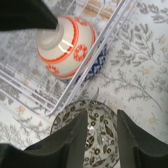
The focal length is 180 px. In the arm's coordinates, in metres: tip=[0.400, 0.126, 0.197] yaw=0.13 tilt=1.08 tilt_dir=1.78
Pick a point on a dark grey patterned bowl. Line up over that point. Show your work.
Dark grey patterned bowl: at (92, 149)
Spot straight below the gripper: (119, 121)
Offset right in the picture ~ -0.047 m
Offset up in the picture ~ -0.047 m
Picture right, in the arm's axes = (cos(yaw), sin(yaw)) = (cos(0.13), sin(0.13)) = (0.992, 0.130)
Picture up, in the arm's axes = (-sin(yaw), cos(yaw)) = (-0.130, 0.992)
Move = offset right * picture right + offset up * picture up = -0.047 * (0.992, 0.130) + (-0.047) * (-0.130, 0.992) = (-0.041, -0.053) m
Target = tip + move = (0.400, 0.126) + (-0.041, -0.053) = (0.359, 0.073) m
Distance to move = sqrt((-0.041)**2 + (-0.053)**2) = 0.067 m
Lined up to begin with (within 0.02 m)? 0.067 >= 0.02, so no
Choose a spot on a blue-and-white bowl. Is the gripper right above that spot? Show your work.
Blue-and-white bowl: at (95, 63)
Spot straight below the gripper: (119, 121)
Offset right in the picture ~ -0.034 m
Offset up in the picture ~ 0.093 m
Picture right, in the arm's axes = (cos(yaw), sin(yaw)) = (cos(0.13), sin(0.13)) = (0.992, 0.130)
Picture up, in the arm's axes = (-sin(yaw), cos(yaw)) = (-0.130, 0.992)
Move = offset right * picture right + offset up * picture up = -0.034 * (0.992, 0.130) + 0.093 * (-0.130, 0.992) = (-0.046, 0.088) m
Target = tip + move = (0.400, 0.126) + (-0.046, 0.088) = (0.354, 0.214) m
Distance to move = sqrt((-0.046)**2 + 0.088**2) = 0.099 m
Lined up (within 0.02 m)? 0.099 >= 0.02, so no
